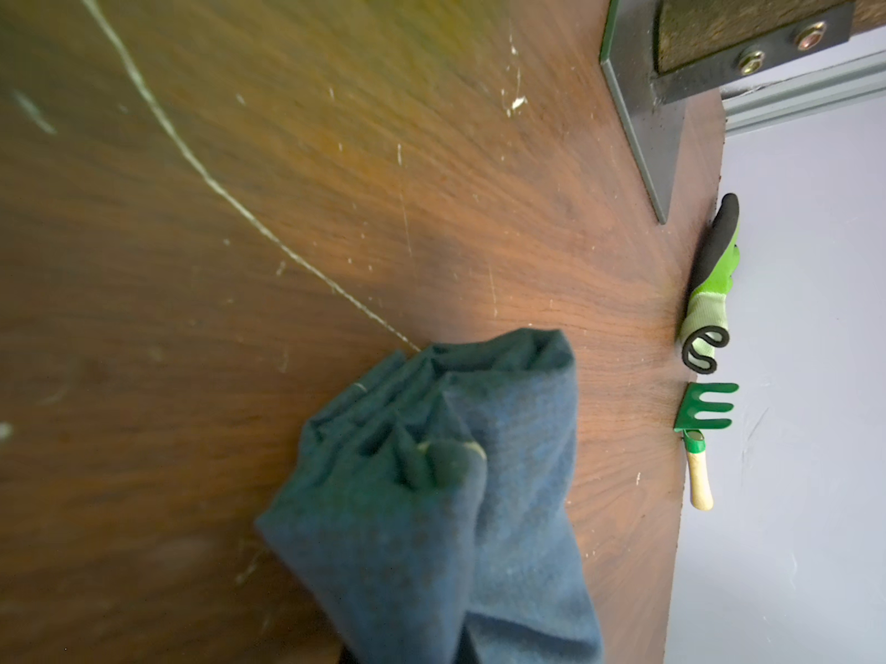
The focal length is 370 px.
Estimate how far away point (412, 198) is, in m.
0.099
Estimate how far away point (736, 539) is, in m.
0.474
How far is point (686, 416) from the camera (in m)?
0.403
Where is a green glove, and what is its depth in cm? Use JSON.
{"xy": [704, 330], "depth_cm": 33.9}
